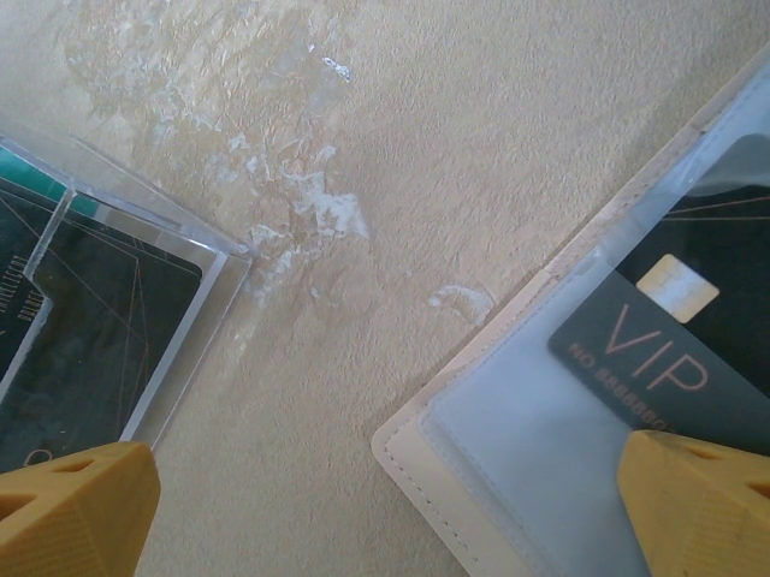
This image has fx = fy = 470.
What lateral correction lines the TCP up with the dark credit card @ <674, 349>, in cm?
right: 5.7 cm
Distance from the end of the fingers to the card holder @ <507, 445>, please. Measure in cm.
3.0 cm
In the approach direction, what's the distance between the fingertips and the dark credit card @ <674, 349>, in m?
0.008 m
